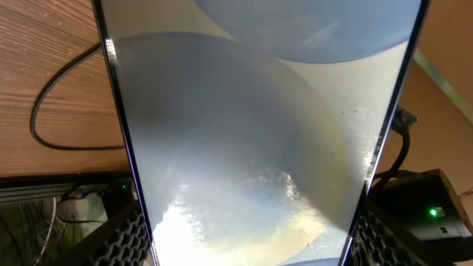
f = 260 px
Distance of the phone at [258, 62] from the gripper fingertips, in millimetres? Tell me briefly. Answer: Measured from the fingertips, the phone at [258, 62] is 58 mm away.
